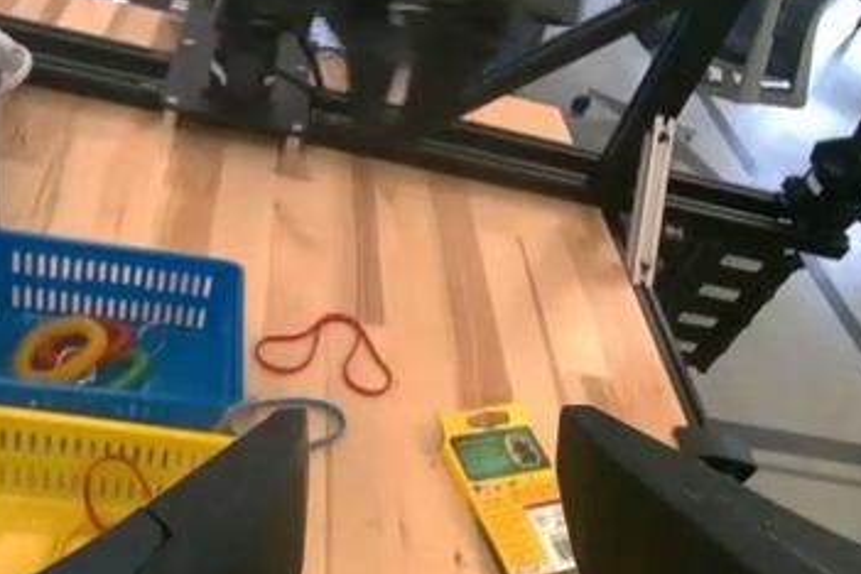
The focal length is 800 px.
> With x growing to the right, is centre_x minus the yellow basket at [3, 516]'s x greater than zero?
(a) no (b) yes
(b) yes
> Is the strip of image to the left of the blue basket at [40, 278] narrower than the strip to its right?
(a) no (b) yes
(b) yes
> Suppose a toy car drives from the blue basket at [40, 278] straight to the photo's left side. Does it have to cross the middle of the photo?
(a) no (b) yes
(a) no
